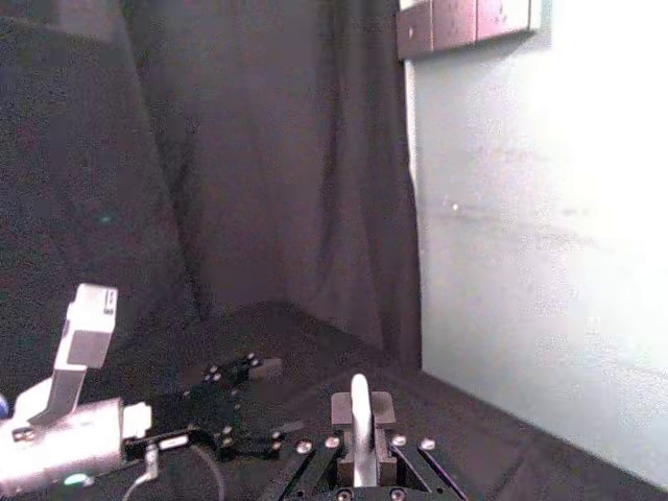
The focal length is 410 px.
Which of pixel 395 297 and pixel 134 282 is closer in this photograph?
pixel 134 282

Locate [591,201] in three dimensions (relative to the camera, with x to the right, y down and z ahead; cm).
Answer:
(41.1, -7.8, 65.1)

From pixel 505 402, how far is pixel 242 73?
847 millimetres

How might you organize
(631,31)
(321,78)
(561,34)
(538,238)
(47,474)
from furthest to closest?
1. (321,78)
2. (538,238)
3. (561,34)
4. (631,31)
5. (47,474)

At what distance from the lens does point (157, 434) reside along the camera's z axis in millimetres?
345

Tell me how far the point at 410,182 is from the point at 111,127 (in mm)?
574

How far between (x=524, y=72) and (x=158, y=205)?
0.670 m

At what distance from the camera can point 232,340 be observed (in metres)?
0.753

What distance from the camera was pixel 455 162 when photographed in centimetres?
82.1

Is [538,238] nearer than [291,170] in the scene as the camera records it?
Yes

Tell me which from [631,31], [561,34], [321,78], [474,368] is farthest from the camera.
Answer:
[474,368]

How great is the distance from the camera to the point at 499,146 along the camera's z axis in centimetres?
74.4

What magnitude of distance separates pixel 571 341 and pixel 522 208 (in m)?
0.255

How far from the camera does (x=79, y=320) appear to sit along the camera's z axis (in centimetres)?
25.8

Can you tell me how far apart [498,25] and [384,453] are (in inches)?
28.13

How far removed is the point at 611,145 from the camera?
61.0 centimetres

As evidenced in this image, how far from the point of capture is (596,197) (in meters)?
0.643

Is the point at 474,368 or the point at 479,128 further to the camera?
the point at 474,368

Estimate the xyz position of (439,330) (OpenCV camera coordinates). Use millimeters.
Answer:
(249, 186, 960)

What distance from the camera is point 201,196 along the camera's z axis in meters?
0.783

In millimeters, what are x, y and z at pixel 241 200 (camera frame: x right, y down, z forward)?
(-183, -100, 822)

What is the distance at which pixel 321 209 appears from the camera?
886mm

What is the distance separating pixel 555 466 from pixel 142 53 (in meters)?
0.804
